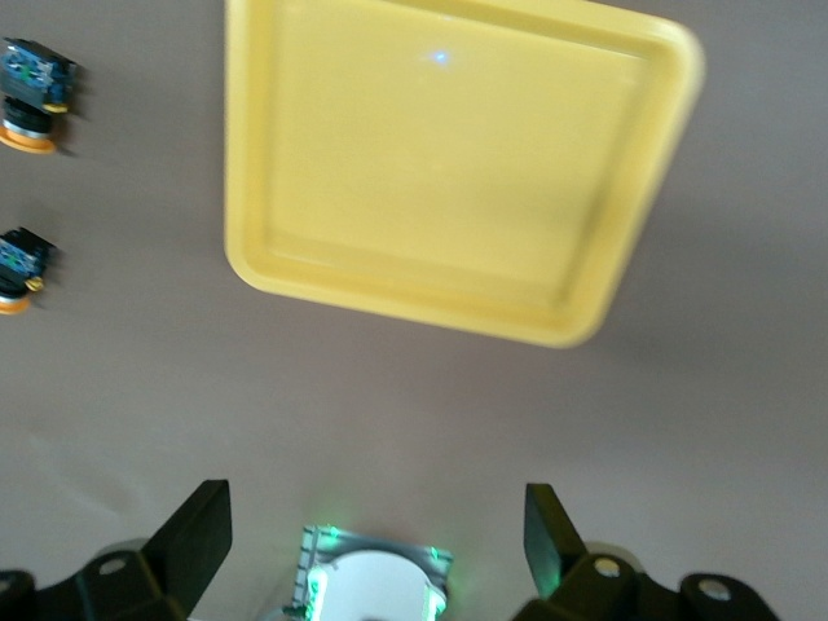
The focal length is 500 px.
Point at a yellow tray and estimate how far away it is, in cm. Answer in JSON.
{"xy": [446, 162], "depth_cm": 41.8}
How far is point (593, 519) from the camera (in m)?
0.597
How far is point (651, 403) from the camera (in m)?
0.516
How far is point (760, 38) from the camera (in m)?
0.365
